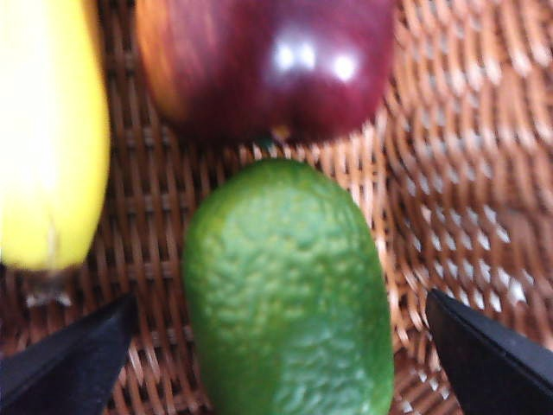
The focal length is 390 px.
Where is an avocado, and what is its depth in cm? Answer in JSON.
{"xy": [290, 294], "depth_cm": 8.9}
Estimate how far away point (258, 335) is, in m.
0.09
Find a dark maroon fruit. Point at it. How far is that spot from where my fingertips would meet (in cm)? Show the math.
Where the fingertips would meet: at (286, 302), depth ≈ 12.3 cm
Dark maroon fruit: at (267, 64), depth ≈ 8.3 cm
Forward = object depth − fingertip depth = 8.3 − 12.3 = -4.0 cm
Right of the fingertips ≈ -0.4 cm
Down from the fingertips ≈ -6.0 cm
Total distance = √(forward² + right² + down²) = √((-4.0)² + (-0.4)² + (-6.0)²) = 7.2 cm
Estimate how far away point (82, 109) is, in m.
0.09
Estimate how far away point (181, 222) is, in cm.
13.2
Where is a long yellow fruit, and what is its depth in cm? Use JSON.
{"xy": [48, 130], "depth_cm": 8.9}
